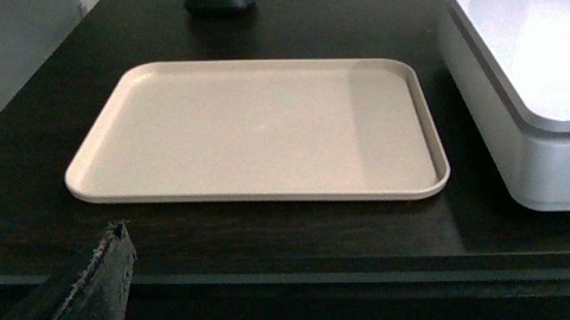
How much farther forward along the gripper's pointing direction is the beige tray than the fingertips?
35.4 cm.
Is the beige tray rightward of where the gripper currently is? (yes/no)
No.
